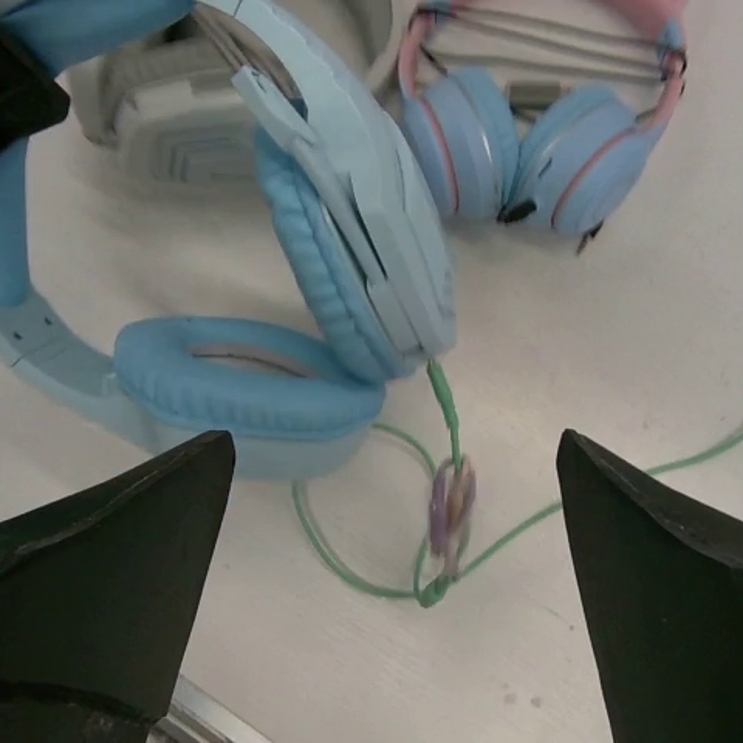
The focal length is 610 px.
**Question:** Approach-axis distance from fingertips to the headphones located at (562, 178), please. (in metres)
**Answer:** Looks like 0.216 m.

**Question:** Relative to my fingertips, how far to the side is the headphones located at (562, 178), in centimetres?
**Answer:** 8.3 cm right to line up with the headphones located at (562, 178).

